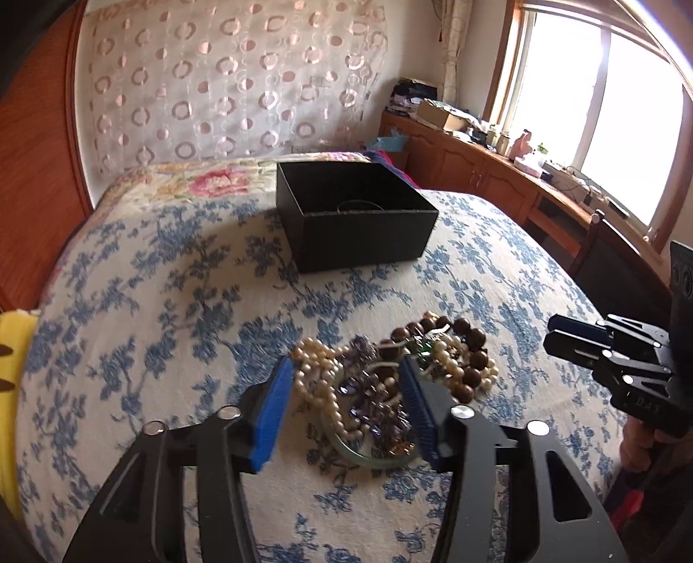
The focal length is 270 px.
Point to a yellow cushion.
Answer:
(13, 368)

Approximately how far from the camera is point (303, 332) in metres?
0.18

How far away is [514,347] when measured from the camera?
201mm

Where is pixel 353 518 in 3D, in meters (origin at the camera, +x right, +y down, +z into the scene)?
(0.004, 0.117, 0.103)

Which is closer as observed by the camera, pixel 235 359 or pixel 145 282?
pixel 235 359

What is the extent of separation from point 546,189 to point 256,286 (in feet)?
4.61

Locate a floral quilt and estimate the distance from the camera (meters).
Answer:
[208,182], 0.949 meters

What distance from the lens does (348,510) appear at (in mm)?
106

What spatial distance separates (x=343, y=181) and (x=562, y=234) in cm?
120.1

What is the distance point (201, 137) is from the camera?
147.3cm

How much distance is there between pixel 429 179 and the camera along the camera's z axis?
1658mm

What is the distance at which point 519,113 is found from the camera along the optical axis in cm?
131.9

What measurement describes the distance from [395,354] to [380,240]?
105mm

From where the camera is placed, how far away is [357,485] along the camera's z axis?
11.7 centimetres

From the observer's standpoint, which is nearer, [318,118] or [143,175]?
[143,175]

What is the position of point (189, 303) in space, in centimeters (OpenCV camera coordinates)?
(-12.2, 0.7, 18.3)

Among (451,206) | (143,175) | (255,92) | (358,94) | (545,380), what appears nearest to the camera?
(545,380)

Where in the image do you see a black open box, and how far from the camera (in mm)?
(355,217), 196 mm

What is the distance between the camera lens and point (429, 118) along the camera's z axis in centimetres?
150.9

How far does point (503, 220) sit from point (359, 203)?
27.5cm

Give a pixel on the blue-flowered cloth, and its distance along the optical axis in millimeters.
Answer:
(173, 303), 180 millimeters
